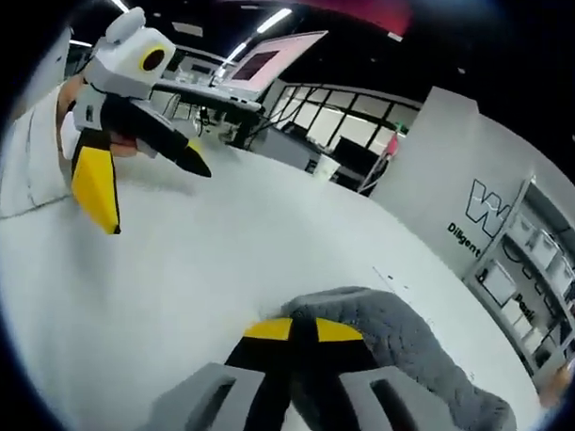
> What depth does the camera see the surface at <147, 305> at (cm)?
About 9.1 centimeters from the camera.
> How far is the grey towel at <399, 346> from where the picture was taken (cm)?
12.0 centimeters.
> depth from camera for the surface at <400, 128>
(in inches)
Roughly 117.5 inches.
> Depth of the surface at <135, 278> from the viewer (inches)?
Somewhere near 4.0 inches.
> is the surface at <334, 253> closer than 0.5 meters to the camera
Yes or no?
Yes.
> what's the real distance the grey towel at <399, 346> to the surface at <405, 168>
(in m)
Looks like 2.713 meters.
